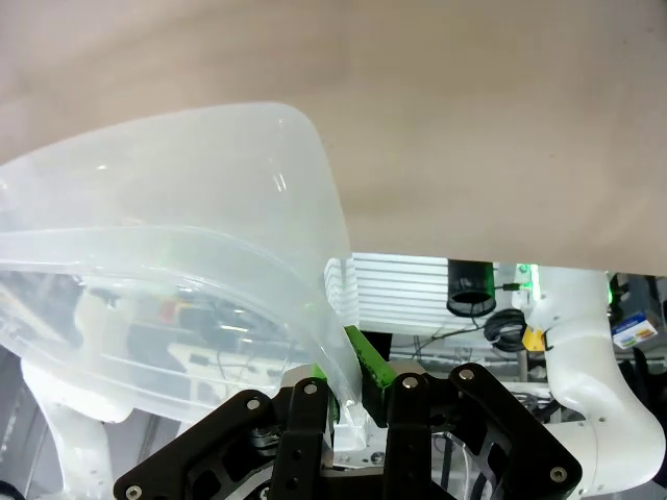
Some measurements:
How far back from the lens is point (452, 277)?
a: 2539 millimetres
b: 595 millimetres
c: 1565 millimetres
d: 965 millimetres

b

Estimate the distance from the camera to point (413, 285).
a: 3308 millimetres
b: 1545 millimetres
c: 722 millimetres

c

How far does the camera sit from point (433, 352)?
a: 1599 millimetres
b: 922 millimetres

b

How far into the scene is point (143, 111), counting from the camera?
a: 315 millimetres
b: 171 millimetres

a

what is distance between point (50, 343) and point (452, 277)
a: 203 millimetres
b: 335 millimetres
c: 553 millimetres

c

What's the 3D distance point (143, 111) to point (43, 31)?
a: 34 millimetres
b: 70 millimetres
c: 16 millimetres
d: 147 millimetres

d

